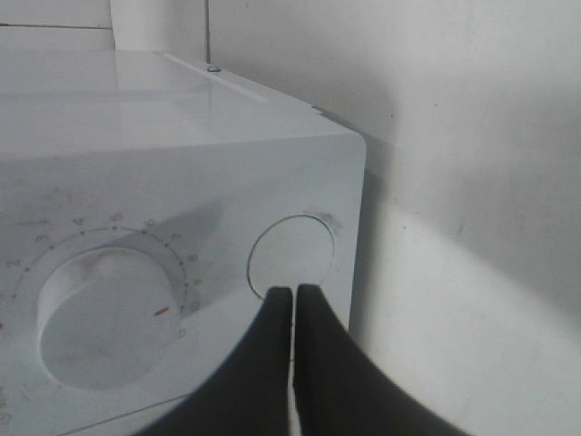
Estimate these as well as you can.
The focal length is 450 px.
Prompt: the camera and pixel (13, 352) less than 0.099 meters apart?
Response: No

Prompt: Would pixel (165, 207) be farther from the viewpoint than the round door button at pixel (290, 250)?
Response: No

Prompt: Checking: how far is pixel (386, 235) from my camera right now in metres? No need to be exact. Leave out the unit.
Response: 0.19

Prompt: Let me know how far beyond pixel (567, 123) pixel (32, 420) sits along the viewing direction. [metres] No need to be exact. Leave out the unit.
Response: 0.03

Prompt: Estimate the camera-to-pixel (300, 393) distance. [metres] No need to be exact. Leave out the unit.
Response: 0.10

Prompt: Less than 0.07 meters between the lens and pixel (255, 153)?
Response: No

